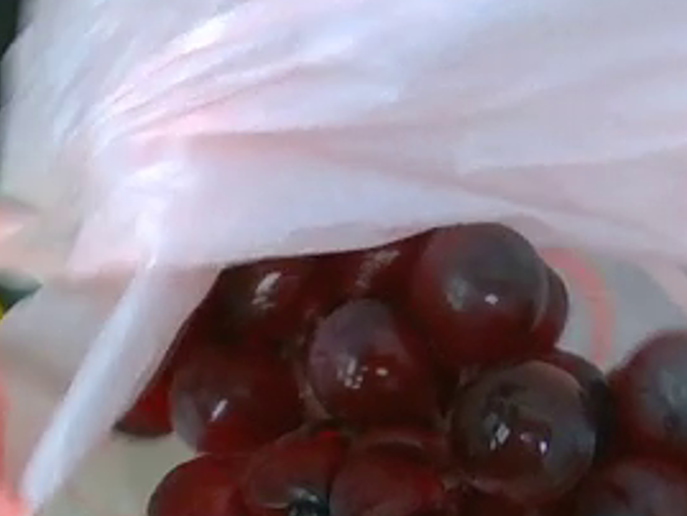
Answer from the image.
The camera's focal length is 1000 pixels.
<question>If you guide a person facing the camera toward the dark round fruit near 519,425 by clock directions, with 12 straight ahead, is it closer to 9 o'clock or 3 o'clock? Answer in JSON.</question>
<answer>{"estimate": "9 o'clock"}</answer>
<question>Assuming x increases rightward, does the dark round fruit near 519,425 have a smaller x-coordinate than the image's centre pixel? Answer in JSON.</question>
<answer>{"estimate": "no"}</answer>
